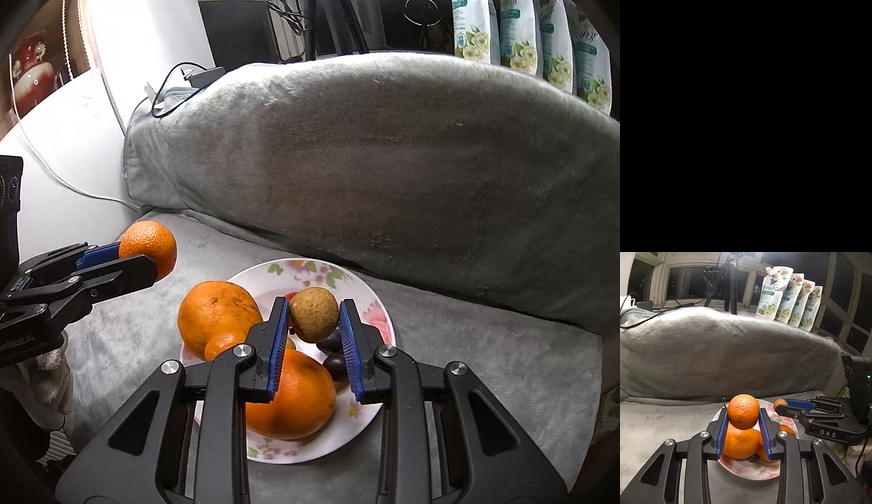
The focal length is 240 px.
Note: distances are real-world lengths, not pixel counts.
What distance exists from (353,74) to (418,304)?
7.64 inches

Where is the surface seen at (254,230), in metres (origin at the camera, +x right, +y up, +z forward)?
(-0.078, 0.019, 0.317)

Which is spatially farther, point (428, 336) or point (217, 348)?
point (428, 336)

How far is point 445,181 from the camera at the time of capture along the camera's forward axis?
13.7cm

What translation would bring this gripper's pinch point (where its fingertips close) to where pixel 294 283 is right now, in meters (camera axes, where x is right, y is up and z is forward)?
(-0.017, 0.000, 0.093)

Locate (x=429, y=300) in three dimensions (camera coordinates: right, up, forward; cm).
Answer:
(11.0, -5.1, 19.9)

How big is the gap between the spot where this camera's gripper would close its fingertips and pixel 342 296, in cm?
7.5

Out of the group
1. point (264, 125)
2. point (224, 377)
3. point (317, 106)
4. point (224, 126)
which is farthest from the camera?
point (224, 126)

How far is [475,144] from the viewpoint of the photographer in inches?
4.33

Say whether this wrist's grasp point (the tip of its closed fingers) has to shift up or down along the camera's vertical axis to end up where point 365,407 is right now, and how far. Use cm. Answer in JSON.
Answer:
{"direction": "down", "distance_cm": 6.9}

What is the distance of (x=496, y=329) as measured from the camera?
0.16 metres

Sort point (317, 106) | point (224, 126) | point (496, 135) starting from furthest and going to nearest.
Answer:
point (224, 126) > point (317, 106) > point (496, 135)

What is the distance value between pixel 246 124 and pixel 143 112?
0.42 m

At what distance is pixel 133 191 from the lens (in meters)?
0.38

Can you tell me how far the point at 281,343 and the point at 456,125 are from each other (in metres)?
0.15

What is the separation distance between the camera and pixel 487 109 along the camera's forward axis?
0.301ft

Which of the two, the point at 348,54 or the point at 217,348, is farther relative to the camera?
the point at 348,54

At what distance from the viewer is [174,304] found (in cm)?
25.4

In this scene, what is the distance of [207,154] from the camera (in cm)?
23.4

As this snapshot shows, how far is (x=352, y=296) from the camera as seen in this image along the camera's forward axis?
7.63 inches

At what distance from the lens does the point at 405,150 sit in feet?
0.45

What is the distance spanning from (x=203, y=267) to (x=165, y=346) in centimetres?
11.7

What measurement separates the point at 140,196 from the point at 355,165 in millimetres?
451

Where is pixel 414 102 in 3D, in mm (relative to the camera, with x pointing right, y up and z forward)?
(62, 85, 114)

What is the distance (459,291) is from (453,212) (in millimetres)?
90

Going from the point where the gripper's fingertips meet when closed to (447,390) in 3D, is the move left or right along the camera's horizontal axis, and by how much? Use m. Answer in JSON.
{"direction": "right", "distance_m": 0.043}
